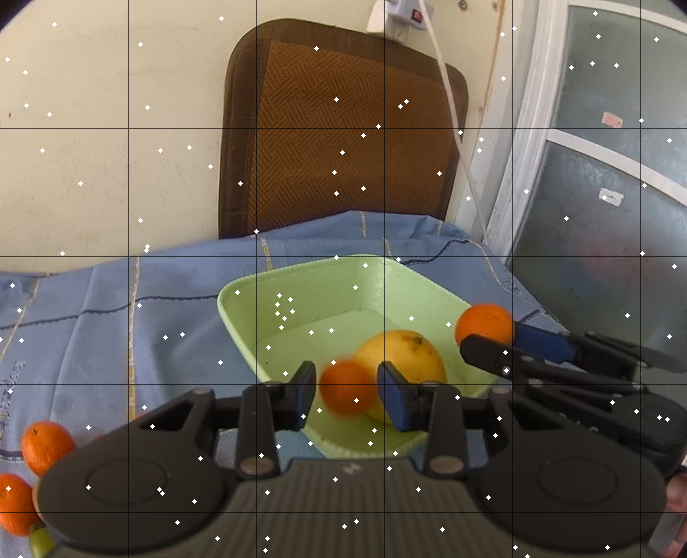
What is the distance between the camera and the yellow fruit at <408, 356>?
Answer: 7.3 inches
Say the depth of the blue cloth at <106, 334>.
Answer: 8.9 inches
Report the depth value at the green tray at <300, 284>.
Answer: 10.9 inches
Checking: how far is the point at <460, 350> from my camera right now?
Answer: 7.4 inches
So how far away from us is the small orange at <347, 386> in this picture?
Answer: 5.8 inches
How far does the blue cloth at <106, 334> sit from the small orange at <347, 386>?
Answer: 9.3 inches
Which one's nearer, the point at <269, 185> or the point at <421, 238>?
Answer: the point at <269, 185>
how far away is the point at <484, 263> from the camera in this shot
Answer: 17.8 inches
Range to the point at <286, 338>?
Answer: 10.6 inches
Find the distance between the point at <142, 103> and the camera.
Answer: 9.9 inches
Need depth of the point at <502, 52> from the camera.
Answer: 16.3 inches
